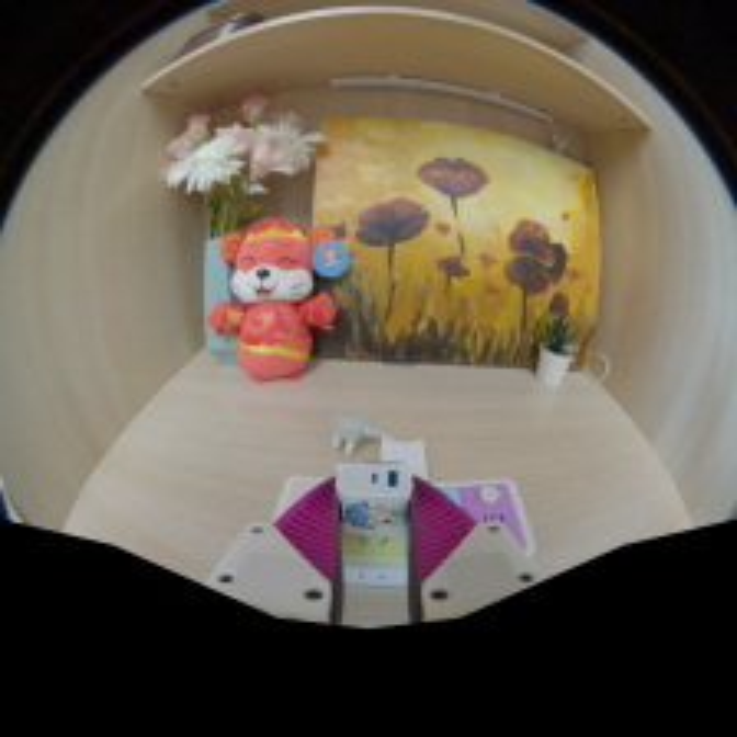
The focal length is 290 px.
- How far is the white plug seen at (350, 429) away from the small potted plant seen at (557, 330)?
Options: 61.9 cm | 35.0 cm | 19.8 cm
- 35.0 cm
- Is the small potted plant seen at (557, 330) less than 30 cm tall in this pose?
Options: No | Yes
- Yes
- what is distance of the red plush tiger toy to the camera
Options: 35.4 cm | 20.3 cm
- 35.4 cm
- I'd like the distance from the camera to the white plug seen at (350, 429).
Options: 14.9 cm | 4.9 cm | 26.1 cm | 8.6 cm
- 26.1 cm
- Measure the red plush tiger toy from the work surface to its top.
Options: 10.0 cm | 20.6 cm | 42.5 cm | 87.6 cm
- 20.6 cm
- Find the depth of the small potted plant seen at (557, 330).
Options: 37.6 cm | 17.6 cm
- 37.6 cm
